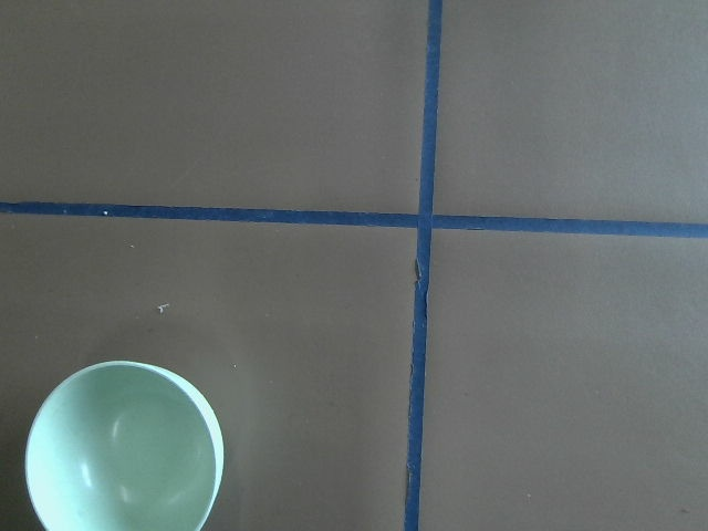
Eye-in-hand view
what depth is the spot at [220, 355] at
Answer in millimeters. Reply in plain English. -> The z-distance from the camera to the spot at [220, 355] is 393 millimeters.
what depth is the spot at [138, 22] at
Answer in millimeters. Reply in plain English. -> The z-distance from the camera to the spot at [138, 22] is 414 millimeters.
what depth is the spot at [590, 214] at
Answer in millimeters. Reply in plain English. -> The z-distance from the camera to the spot at [590, 214] is 368 millimeters.
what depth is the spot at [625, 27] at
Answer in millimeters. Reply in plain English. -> The z-distance from the camera to the spot at [625, 27] is 372 millimeters.
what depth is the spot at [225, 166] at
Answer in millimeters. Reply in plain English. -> The z-distance from the camera to the spot at [225, 166] is 400 millimeters.
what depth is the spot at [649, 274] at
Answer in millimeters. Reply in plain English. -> The z-distance from the camera to the spot at [649, 274] is 361 millimeters.
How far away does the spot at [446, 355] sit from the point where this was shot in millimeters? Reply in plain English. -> The spot at [446, 355] appears at a camera distance of 373 millimeters.
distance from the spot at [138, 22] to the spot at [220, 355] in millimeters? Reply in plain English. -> The vector from the spot at [138, 22] to the spot at [220, 355] has a length of 277 millimeters.
